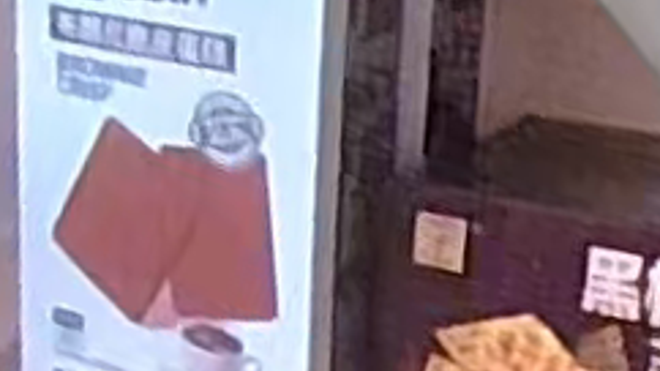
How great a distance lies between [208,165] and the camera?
0.424m

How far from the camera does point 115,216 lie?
44.6cm

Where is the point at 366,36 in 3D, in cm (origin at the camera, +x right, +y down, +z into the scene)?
(0.9, -3.6, 41.4)

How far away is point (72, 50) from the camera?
436 millimetres

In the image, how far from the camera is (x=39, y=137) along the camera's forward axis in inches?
17.82

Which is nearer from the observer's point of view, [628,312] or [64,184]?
[628,312]

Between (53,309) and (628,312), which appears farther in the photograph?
(53,309)

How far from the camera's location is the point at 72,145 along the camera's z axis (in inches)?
17.53

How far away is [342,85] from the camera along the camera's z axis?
0.408 meters

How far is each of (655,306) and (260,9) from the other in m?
0.115

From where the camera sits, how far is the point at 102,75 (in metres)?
0.432

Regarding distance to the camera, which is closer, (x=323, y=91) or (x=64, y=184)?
(x=323, y=91)

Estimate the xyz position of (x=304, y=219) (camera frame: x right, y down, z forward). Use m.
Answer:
(-0.006, 0.008, 0.415)

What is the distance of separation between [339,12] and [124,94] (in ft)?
0.213

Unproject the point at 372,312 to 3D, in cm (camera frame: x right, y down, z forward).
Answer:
(1.1, 3.2, 42.8)

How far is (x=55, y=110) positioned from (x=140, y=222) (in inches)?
1.46

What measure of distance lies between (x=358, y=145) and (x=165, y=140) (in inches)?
1.98

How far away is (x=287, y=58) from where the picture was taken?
1.325 ft

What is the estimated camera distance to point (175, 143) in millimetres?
427

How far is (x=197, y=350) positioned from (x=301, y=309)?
3.9 centimetres
